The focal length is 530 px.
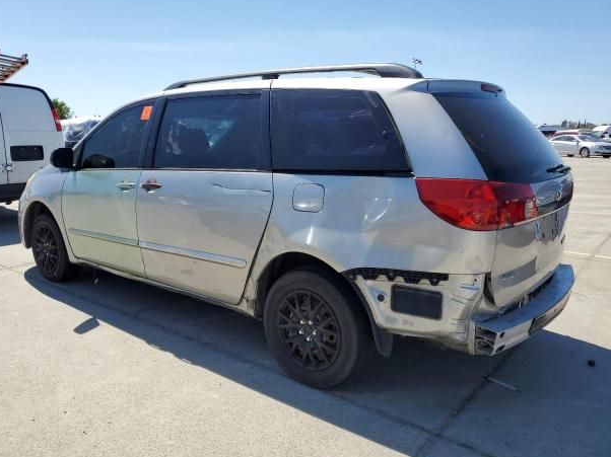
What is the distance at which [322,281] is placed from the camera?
3.04 meters

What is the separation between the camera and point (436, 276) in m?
2.68

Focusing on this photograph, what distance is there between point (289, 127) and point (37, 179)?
320 cm

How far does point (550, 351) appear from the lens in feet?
12.5

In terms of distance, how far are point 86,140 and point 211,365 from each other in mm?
2432

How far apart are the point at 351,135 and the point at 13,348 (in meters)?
2.85

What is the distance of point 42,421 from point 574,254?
6.00 metres

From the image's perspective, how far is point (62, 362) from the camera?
3580 mm

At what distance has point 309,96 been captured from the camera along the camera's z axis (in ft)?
10.6

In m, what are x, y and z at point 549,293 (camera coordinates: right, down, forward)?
(1.49, 0.40, 3.26)

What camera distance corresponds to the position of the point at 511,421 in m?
2.92

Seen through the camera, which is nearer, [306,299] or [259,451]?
[259,451]

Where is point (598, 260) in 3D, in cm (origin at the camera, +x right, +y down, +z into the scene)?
(340, 38, 621)

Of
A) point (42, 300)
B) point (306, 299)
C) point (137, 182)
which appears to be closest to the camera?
point (306, 299)

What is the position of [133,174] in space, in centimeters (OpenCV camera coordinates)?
(-134, -42, 413)

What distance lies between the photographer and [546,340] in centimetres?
398

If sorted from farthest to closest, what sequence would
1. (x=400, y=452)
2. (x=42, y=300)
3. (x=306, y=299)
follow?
(x=42, y=300)
(x=306, y=299)
(x=400, y=452)

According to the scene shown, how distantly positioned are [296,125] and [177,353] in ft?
5.92

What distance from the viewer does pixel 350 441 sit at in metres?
2.73

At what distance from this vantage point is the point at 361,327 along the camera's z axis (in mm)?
3007

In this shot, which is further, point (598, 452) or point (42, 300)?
point (42, 300)

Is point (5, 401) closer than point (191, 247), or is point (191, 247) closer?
point (5, 401)

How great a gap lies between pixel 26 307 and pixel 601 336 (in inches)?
185
